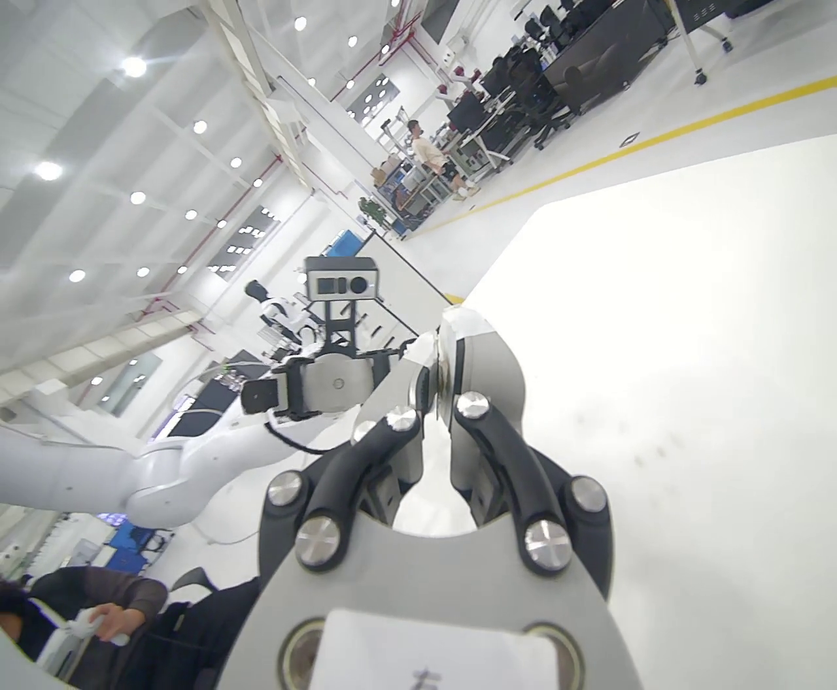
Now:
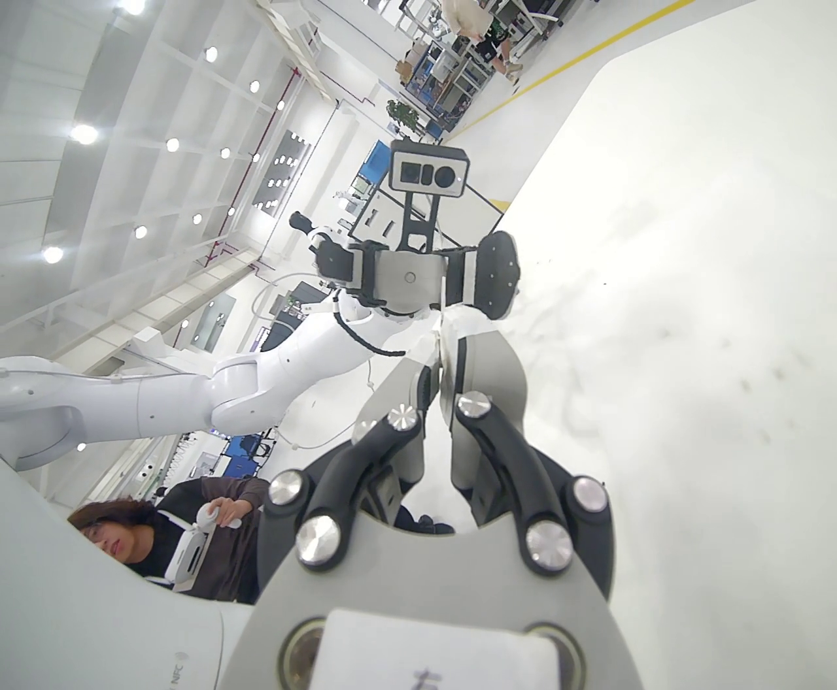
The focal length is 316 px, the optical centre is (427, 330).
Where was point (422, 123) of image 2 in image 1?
[389, 220]
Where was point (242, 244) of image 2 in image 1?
[185, 304]
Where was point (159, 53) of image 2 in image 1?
[148, 115]
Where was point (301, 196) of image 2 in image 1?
[260, 266]
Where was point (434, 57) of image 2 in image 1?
[405, 170]
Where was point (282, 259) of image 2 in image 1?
[225, 324]
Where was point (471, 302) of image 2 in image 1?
hidden
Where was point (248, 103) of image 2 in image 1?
[225, 175]
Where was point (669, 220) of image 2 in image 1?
[581, 330]
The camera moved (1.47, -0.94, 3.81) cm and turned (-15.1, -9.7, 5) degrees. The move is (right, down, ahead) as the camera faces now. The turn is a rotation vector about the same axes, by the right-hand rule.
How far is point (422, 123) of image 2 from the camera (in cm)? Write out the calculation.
Match in image 1: (389, 220)
Lens distortion: small
Corrected for the turn = (389, 220) rotated by (15.1, 9.7, -5) degrees = (427, 118)
Shift in x = 427 − 422 = 5 px, too small to triangulate
Depth ≈ 505.7 cm
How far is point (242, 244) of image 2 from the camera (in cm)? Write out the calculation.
Match in image 1: (185, 304)
Lens distortion: too large to triangulate
Depth ≈ 558.7 cm
